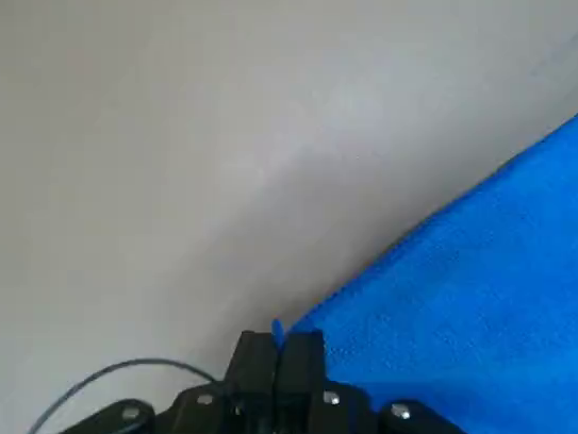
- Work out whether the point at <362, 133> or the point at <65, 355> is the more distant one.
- The point at <65, 355> is farther.
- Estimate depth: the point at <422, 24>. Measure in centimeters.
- I'd estimate 20.9 centimetres.
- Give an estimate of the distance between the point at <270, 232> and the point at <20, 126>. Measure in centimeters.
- Just about 15.9 centimetres.
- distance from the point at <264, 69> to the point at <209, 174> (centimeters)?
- 6.5 centimetres
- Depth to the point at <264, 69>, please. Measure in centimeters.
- Maybe 22.3 centimetres.
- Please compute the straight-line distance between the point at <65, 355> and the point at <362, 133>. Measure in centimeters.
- I'd say 22.0 centimetres.
